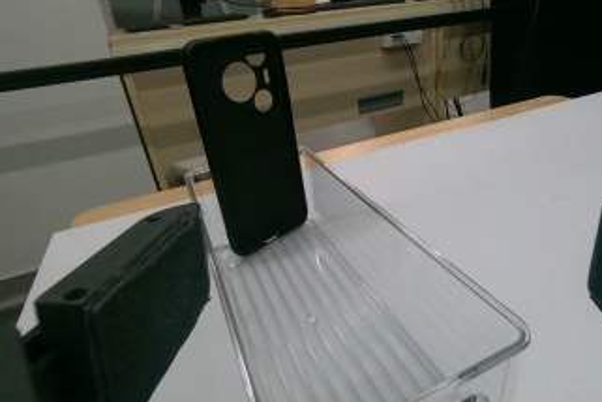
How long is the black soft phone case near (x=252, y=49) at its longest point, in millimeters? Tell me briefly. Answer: Tip to tip, the black soft phone case near (x=252, y=49) measures about 161 mm.
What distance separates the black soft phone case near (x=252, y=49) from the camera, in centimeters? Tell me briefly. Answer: The camera sees the black soft phone case near (x=252, y=49) at a depth of 29.8 cm.
